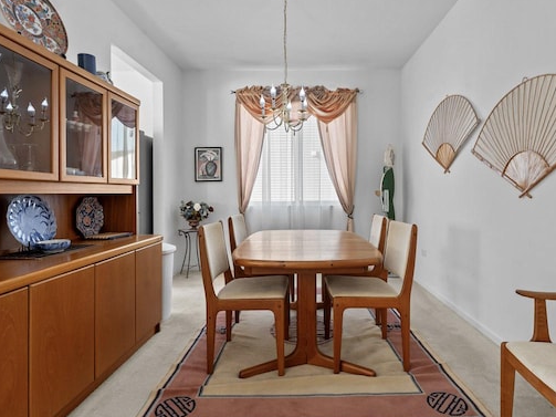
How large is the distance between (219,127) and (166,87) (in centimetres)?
85

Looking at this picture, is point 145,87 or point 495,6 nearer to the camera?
point 495,6

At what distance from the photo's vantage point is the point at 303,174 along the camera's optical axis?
507cm

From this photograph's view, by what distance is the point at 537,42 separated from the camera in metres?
2.16

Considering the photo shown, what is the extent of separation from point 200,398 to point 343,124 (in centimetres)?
382

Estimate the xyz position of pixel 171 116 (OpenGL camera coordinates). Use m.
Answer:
(-1.30, 1.13, -4.74)

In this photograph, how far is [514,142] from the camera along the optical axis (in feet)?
7.86

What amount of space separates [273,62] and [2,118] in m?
3.63

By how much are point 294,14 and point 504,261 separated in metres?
2.74

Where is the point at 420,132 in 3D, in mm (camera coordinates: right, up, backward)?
(1616, 864, -4211)

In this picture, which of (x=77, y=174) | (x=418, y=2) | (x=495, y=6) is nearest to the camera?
(x=77, y=174)

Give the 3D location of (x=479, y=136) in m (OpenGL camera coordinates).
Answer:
(1.54, 0.55, -2.83)

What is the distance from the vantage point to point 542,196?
7.04ft

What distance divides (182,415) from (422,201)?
10.7ft

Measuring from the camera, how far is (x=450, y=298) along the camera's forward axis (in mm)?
3427

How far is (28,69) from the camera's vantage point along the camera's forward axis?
5.81 feet

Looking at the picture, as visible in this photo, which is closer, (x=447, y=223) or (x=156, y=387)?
(x=156, y=387)

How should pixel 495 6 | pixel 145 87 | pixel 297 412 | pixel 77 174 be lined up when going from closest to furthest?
pixel 297 412
pixel 77 174
pixel 495 6
pixel 145 87

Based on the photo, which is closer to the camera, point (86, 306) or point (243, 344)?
point (86, 306)

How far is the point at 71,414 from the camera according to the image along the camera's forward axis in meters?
1.86

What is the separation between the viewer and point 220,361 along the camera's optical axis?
240 cm

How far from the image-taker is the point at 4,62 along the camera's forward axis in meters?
1.62

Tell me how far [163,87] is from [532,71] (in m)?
3.66
